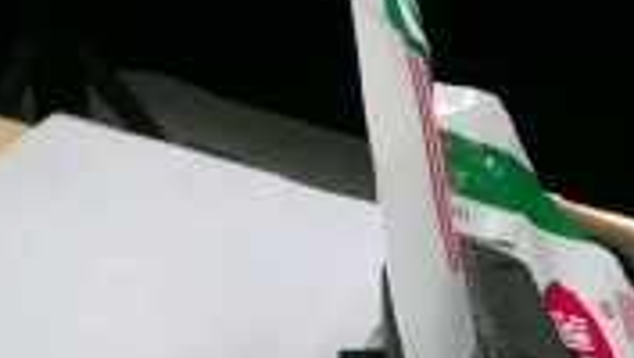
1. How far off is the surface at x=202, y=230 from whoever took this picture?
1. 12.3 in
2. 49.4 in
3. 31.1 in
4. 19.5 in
4
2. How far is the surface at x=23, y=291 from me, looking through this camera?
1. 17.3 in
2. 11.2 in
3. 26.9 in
1
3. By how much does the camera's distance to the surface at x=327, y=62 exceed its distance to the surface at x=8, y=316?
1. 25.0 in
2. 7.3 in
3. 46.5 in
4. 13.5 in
3
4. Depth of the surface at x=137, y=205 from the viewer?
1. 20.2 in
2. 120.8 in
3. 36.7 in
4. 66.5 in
1
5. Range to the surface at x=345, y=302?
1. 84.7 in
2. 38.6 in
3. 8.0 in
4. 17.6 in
4
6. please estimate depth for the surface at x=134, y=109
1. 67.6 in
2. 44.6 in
1
